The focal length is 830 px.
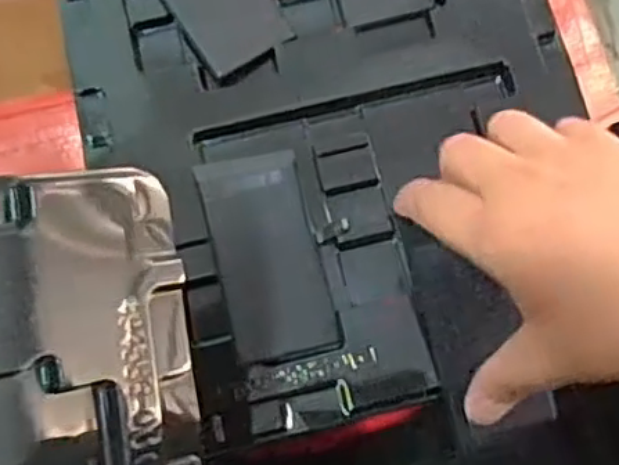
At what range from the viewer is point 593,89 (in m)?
1.02

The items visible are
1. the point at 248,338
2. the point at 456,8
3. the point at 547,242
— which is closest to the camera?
the point at 547,242

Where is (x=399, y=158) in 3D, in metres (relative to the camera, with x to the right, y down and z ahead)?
(0.040, -0.033, 0.366)

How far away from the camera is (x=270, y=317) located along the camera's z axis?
0.34 m

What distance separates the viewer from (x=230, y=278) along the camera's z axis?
344mm

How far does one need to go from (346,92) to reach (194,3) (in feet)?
0.27

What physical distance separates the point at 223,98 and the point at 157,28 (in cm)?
4.7

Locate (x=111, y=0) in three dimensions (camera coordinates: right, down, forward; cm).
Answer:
(-9.2, -10.8, 37.9)

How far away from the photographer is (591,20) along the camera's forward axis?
1.06 meters

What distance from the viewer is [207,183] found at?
14.03 inches

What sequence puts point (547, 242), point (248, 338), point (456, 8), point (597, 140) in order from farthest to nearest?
point (456, 8) → point (248, 338) → point (597, 140) → point (547, 242)

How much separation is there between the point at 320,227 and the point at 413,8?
0.11m

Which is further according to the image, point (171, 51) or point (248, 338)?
point (171, 51)

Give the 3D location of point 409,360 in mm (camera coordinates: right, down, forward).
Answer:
(41, 52, 345)

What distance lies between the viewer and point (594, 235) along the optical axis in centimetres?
26.1

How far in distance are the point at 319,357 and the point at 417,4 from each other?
0.549 ft

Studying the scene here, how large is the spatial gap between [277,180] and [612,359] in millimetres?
159

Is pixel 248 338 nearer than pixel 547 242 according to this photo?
No

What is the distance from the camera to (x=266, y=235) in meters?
0.35

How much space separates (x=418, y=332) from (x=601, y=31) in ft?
2.76

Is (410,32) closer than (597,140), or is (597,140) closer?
(597,140)

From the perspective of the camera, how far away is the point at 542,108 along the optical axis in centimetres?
36.4

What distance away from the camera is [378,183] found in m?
0.36
